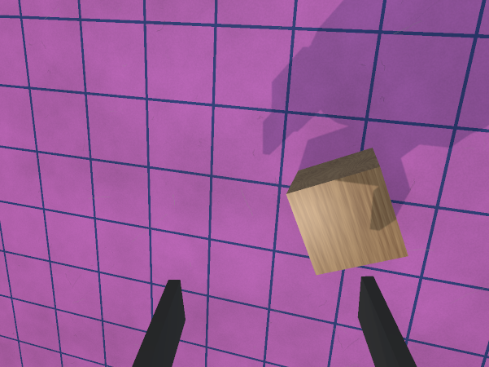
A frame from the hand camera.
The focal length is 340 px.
Move the jaws to point at the block near (346, 214): how far each way?
Answer:
Right: 3.3cm and up: 1.1cm
Move the jaws to point at pixel (344, 235): how far each way?
Answer:
Right: 3.3cm and up: 0.1cm
What about pixel (53, 220), within 50cm of the jaw tips? Return a boolean.
Answer:
True
For pixel (231, 258), what's the left/right correction for the gripper?
Answer:
Left: 2.3cm
Would moving the gripper 22cm in its pointing direction leave it still before pixel (231, 258)? Return a boolean.
Answer:
False
